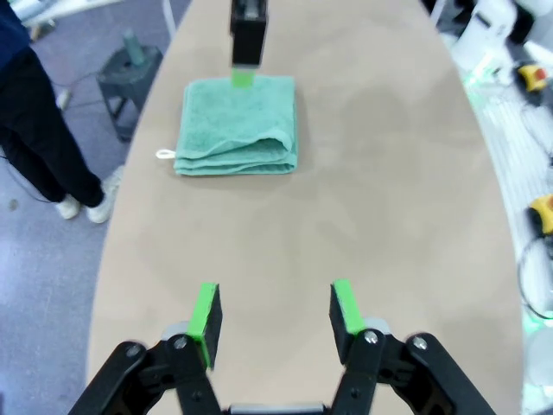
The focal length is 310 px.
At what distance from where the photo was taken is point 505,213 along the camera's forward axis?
407mm

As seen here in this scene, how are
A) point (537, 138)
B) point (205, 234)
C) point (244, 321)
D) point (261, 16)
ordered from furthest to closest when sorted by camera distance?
point (537, 138), point (205, 234), point (244, 321), point (261, 16)

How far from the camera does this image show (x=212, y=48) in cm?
54.3

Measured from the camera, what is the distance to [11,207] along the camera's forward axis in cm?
137.3

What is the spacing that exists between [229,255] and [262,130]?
0.591 feet

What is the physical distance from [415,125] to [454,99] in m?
0.133

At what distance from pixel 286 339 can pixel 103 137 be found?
166.6cm

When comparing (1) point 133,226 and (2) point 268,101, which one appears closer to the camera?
(1) point 133,226

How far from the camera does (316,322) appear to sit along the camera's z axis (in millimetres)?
350

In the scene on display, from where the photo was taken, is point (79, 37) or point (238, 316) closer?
point (238, 316)

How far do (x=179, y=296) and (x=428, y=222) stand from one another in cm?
34.3

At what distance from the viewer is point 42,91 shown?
0.755 m

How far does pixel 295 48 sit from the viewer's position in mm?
541

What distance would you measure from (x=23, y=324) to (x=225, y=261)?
1.485 m

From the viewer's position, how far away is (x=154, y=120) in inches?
18.53

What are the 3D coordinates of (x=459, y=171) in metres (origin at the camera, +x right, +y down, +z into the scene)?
(0.292, -0.066, 0.436)

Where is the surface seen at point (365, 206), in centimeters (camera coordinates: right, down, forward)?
(12.2, -0.9, 41.1)

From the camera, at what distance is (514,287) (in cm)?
35.9

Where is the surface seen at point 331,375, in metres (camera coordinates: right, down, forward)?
(0.064, 0.187, 0.324)

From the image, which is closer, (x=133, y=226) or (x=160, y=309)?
(x=160, y=309)

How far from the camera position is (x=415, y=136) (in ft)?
1.515

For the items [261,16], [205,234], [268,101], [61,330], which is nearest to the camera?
[261,16]

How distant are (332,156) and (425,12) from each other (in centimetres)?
58.0
